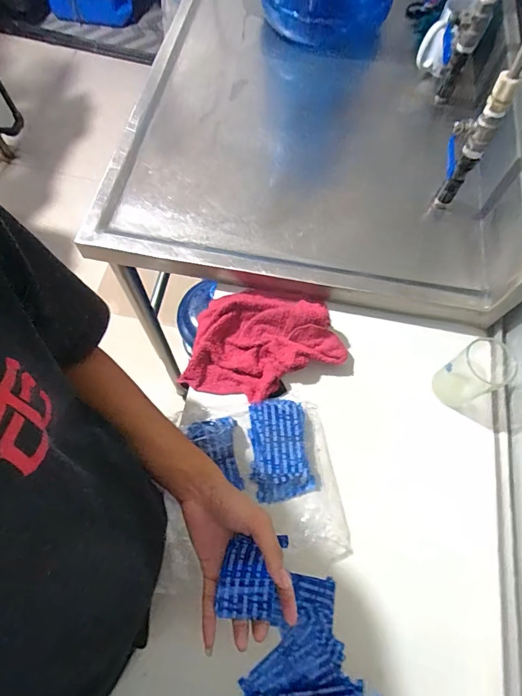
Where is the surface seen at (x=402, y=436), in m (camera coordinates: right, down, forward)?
(0.195, 0.123, 0.566)

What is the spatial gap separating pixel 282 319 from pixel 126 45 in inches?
78.81

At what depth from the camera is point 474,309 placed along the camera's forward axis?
580 millimetres

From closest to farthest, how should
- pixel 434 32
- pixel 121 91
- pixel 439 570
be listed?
pixel 439 570 → pixel 434 32 → pixel 121 91

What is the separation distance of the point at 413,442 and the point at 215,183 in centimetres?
49.5

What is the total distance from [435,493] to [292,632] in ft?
0.81

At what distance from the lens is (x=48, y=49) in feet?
6.01

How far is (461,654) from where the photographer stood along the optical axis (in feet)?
1.55

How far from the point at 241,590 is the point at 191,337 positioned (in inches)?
31.75

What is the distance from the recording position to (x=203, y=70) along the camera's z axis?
0.79 meters

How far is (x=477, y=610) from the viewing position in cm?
49.2

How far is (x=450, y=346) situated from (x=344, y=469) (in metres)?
0.24

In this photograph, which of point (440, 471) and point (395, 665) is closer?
point (395, 665)

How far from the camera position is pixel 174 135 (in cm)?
70.4

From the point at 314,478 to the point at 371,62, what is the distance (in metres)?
0.78

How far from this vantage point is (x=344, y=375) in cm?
58.1

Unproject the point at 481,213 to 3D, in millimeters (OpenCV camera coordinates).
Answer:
(345, -210, 640)

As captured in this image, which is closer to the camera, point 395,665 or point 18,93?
point 395,665

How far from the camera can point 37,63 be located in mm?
1850

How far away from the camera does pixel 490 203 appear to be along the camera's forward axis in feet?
2.05

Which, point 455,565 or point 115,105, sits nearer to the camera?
point 455,565

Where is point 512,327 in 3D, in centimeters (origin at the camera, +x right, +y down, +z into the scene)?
(35.4, -2.9, 57.7)

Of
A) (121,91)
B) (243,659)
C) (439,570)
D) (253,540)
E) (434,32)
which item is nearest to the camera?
(253,540)
